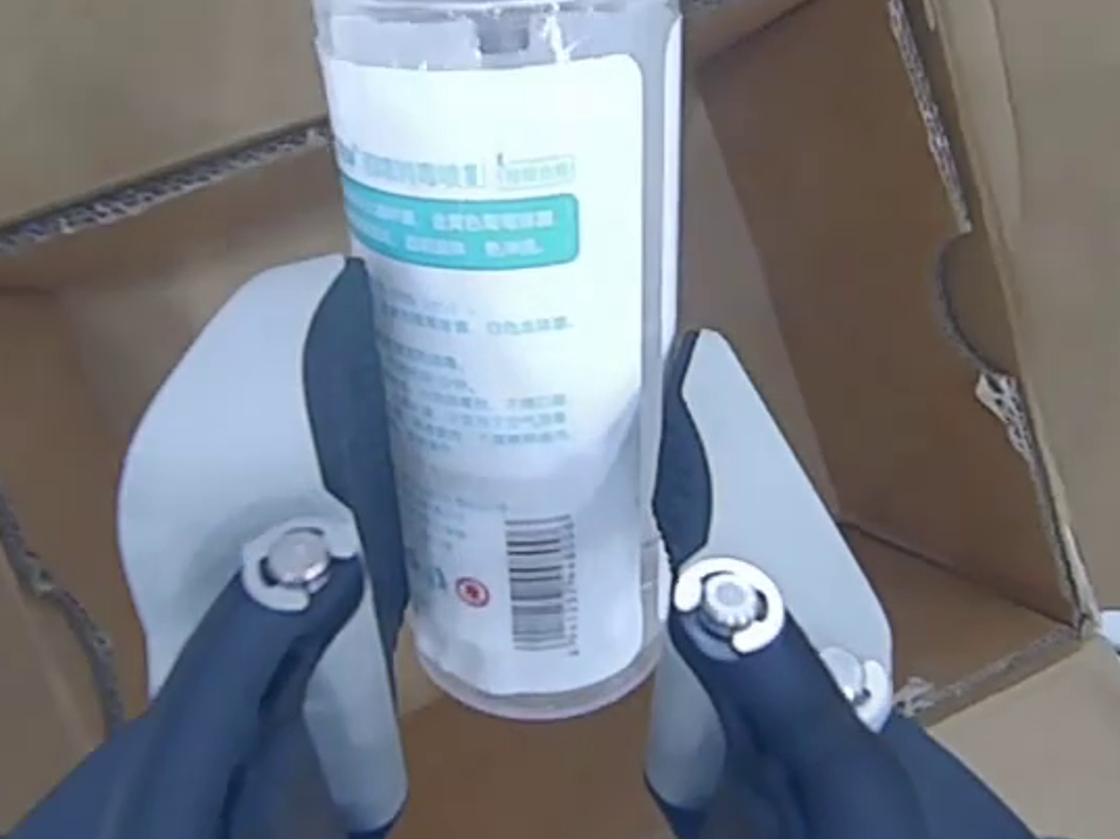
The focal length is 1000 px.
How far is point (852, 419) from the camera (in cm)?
42.4
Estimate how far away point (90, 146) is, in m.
0.227
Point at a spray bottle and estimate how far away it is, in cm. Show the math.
Position in the image: (500, 51)
Endpoints: (319, 43), (679, 43)
Size in the image = 679 - 319 = 360 px
Actual size ≈ 3.7 cm
Depth = focal length × actual size / size in the image = 1000 × 3.7 / 360 = 10.3 cm
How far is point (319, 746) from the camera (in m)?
0.090
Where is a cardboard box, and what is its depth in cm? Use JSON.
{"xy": [1102, 217], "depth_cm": 30.2}
